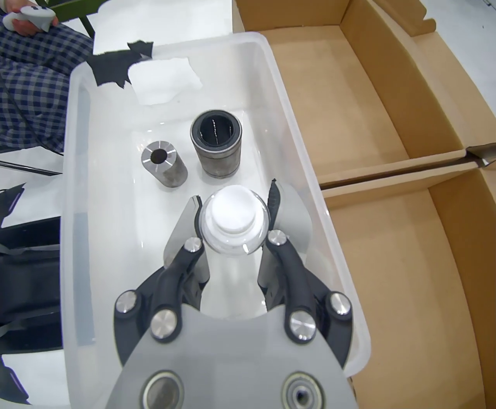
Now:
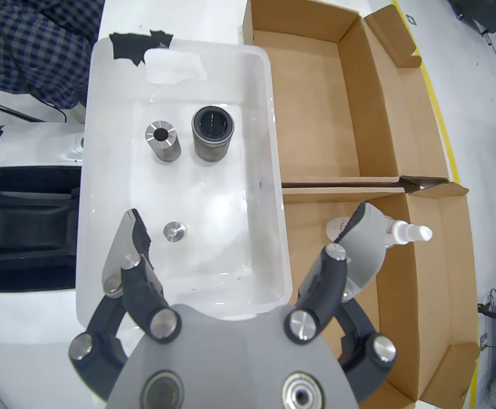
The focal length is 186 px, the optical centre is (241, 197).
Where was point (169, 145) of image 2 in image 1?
[170, 165]
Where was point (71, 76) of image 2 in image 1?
hidden
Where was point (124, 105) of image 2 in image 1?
[122, 137]
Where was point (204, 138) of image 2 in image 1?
[208, 149]
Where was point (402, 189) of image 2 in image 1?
[473, 163]
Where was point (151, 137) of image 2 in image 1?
[147, 160]
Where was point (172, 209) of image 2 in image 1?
hidden
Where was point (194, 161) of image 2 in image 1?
[204, 181]
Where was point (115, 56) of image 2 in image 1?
[98, 82]
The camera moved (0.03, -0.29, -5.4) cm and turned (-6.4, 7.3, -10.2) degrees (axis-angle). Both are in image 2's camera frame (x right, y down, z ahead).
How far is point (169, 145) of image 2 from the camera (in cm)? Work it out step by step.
Match in image 1: (170, 165)
Lens distortion: small
Corrected for the turn = (170, 165) rotated by (6.4, -7.3, 10.2) degrees = (148, 125)
Shift in x = 148 - 169 = -21 px
Pixels from centre = 148 - 241 = -93 px
Depth = (focal length * move right - pixels from centre * move ahead) / shift = (186 * 0.03 - (-93) * (-5.4)) / (-21) = (5.58 - 502.2) / (-21) = -496.62 / (-21) = 23.6 cm
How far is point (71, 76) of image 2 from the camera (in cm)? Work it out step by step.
Match in image 1: hidden, so can't triangulate
Estimated depth ≈ 41.7 cm
